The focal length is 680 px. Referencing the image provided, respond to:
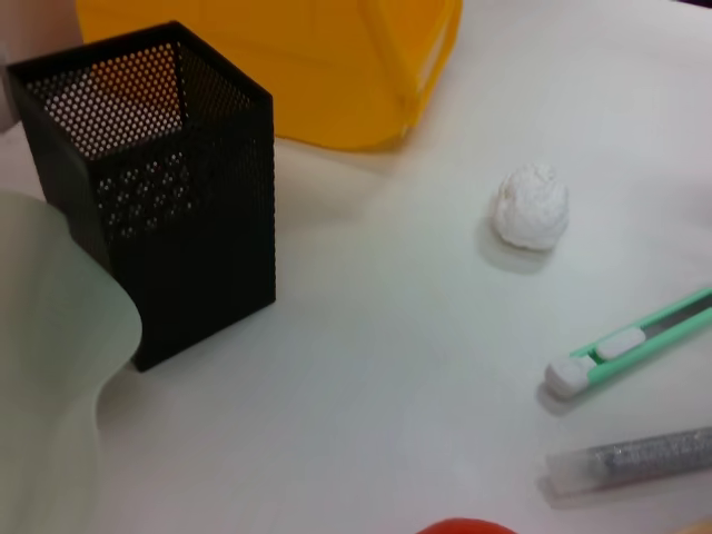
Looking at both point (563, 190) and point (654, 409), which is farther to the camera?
point (563, 190)

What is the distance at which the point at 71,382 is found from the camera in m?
0.26

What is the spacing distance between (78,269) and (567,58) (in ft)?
1.34

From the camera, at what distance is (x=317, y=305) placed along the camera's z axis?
0.33 metres

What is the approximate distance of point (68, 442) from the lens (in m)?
0.23

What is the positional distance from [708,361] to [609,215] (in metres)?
0.10

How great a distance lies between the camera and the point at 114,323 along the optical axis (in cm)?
25.7

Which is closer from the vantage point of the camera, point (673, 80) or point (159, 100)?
point (159, 100)

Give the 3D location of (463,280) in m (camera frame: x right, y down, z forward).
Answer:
(0.059, 0.006, 0.348)

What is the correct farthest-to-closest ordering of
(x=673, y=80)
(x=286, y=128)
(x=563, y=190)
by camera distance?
1. (x=673, y=80)
2. (x=286, y=128)
3. (x=563, y=190)

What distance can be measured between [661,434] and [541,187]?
132mm

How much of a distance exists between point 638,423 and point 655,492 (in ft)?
0.10

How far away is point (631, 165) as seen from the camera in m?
0.43

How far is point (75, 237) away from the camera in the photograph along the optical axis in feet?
0.90

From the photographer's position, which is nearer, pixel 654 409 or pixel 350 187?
pixel 654 409

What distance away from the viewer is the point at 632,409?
29.9cm

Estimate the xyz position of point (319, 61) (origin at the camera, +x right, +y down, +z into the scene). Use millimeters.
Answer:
(-15, -113, 370)

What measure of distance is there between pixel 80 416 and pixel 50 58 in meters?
0.14

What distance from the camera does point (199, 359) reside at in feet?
0.99

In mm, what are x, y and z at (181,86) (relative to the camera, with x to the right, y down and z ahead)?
(-73, -81, 300)

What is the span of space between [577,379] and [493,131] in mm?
208

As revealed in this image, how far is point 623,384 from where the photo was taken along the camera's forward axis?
0.31 metres

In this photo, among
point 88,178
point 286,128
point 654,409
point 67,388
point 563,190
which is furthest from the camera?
point 286,128
